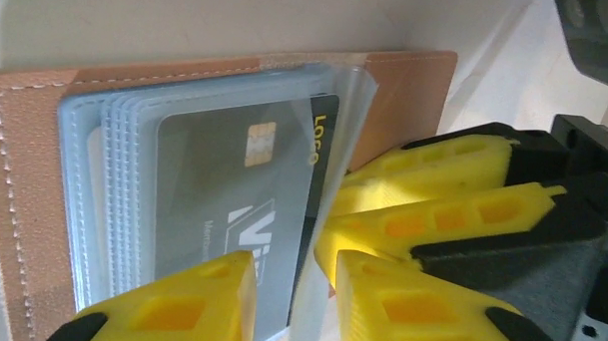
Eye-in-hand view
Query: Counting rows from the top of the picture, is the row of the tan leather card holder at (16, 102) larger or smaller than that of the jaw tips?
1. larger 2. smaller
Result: 2. smaller
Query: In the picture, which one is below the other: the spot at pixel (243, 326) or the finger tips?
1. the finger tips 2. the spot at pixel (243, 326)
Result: 2. the spot at pixel (243, 326)
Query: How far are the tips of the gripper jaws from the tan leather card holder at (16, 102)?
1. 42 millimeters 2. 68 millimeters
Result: 2. 68 millimeters
